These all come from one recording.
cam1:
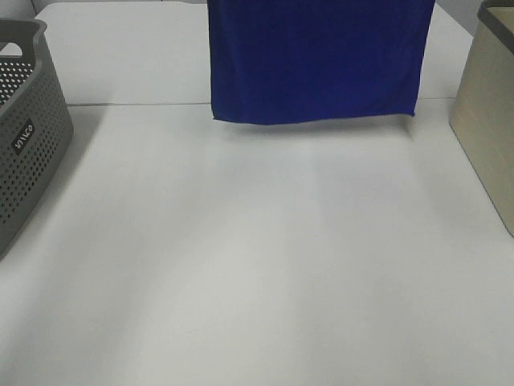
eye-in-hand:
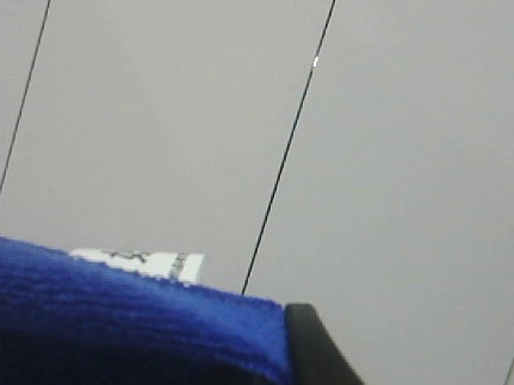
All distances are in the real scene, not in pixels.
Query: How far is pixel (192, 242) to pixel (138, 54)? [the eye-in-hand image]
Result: 16.9 centimetres
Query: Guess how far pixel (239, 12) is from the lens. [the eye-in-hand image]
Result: 49.9 centimetres
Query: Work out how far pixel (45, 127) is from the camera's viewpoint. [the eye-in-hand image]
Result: 53.5 centimetres
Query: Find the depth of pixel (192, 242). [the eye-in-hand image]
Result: 52.5 centimetres
